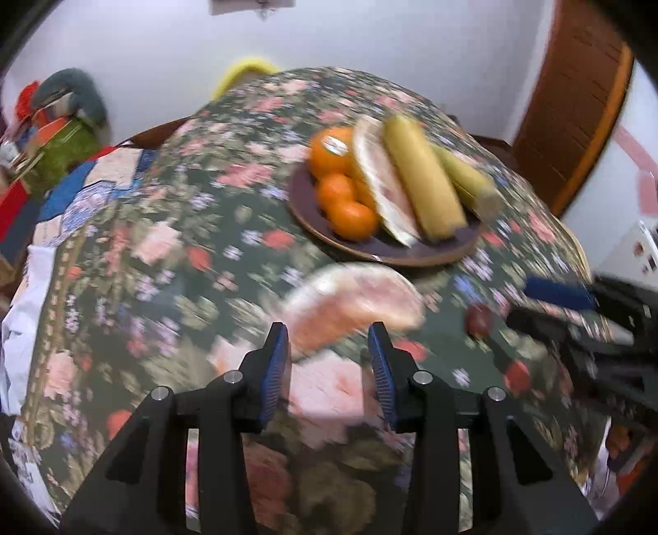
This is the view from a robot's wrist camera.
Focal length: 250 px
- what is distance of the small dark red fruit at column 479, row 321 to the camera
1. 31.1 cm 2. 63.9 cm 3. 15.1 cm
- 3. 15.1 cm
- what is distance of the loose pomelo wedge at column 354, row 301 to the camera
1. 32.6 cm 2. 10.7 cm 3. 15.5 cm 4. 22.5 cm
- 3. 15.5 cm
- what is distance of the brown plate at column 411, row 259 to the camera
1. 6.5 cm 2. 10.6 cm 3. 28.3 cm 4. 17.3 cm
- 4. 17.3 cm
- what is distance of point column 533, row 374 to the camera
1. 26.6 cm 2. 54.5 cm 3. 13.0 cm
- 3. 13.0 cm
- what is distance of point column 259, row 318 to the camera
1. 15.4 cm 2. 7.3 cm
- 1. 15.4 cm
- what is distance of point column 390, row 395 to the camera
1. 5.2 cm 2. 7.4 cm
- 2. 7.4 cm
